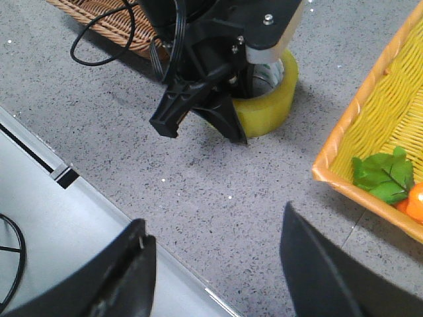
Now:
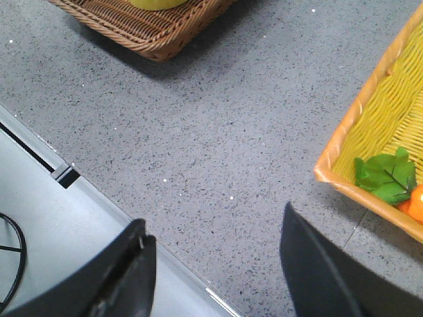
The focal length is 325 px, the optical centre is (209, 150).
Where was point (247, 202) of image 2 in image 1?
[245, 201]
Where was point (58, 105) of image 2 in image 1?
[57, 106]
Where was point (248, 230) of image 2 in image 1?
[247, 230]
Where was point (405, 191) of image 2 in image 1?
[403, 190]
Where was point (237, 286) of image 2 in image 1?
[235, 285]
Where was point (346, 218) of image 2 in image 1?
[344, 218]
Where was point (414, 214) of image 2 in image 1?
[411, 213]
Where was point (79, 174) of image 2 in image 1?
[78, 174]
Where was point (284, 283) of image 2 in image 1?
[282, 283]
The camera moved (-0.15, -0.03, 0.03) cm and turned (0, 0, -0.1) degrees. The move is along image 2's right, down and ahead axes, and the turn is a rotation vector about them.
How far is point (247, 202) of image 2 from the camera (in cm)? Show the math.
Same point in image 1: (245, 201)
Lens distortion: small
Corrected for the turn = (245, 201) rotated by (0, 0, 0.1) degrees = (245, 201)
Disparity in x = 245 - 247 = -2 px, too small to triangulate
Estimated depth ~ 32.4 cm
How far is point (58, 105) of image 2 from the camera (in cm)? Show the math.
Same point in image 1: (57, 106)
Lens distortion: small
Corrected for the turn = (57, 106) rotated by (0, 0, 0.1) degrees = (57, 106)
Disparity in x = 57 - 58 = -1 px, too small to triangulate
Estimated depth ~ 41.0 cm
